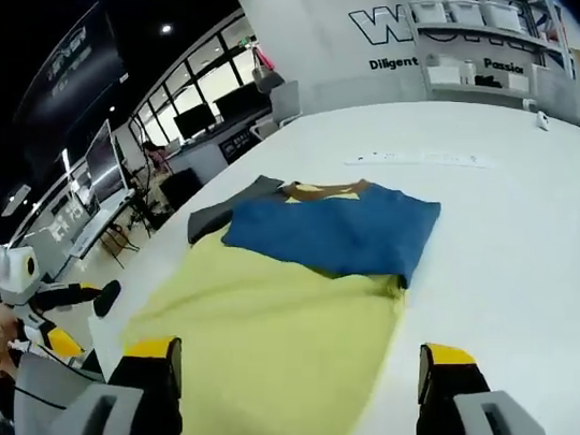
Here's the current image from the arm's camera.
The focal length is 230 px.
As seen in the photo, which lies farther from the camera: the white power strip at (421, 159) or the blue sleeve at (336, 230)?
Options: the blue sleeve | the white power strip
the white power strip
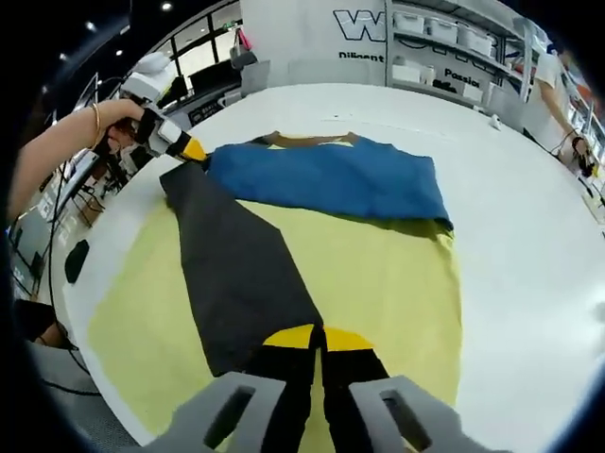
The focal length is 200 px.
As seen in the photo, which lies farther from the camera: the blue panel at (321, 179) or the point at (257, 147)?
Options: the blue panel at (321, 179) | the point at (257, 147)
the point at (257, 147)
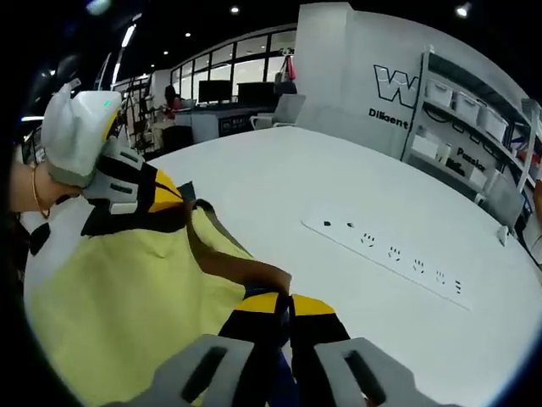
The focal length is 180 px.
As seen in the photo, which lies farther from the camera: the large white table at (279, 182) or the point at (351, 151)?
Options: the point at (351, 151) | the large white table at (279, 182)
the point at (351, 151)
